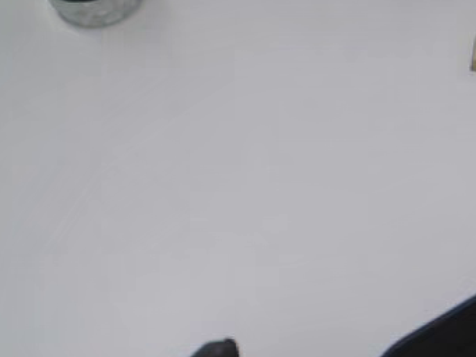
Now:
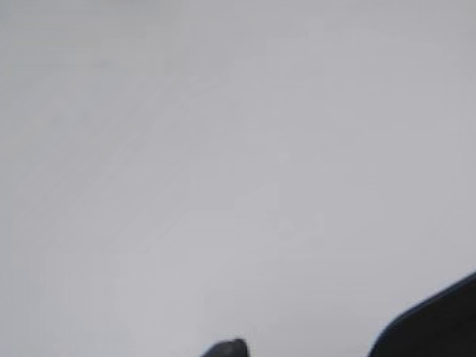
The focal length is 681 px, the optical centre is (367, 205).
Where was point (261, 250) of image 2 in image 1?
[262, 283]
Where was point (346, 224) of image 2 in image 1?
[342, 257]
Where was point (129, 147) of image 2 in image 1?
[137, 188]
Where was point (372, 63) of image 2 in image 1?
[365, 103]
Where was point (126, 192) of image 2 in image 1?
[134, 230]
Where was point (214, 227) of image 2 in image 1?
[217, 262]
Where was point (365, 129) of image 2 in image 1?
[359, 167]
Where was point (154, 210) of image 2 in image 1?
[161, 247]
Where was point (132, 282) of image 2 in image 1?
[140, 316]
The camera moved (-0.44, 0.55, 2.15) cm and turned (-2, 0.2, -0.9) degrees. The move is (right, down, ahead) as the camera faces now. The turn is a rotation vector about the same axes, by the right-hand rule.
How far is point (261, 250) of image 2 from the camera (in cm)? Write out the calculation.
Match in image 1: (262, 283)
Lens distortion: small
Without the rotation = (262, 283) rotated by (2, -0.2, 0.9) degrees = (259, 257)
Parallax in y = 257 - 250 = 7 px, too small to triangulate
Depth by eye: about 35.1 cm
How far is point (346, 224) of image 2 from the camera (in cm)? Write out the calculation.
Match in image 1: (342, 257)
Lens distortion: small
Without the rotation = (342, 257) rotated by (2, -0.2, 0.9) degrees = (339, 233)
Parallax in y = 233 - 224 = 9 px, too small to triangulate
Depth by eye: about 36.1 cm
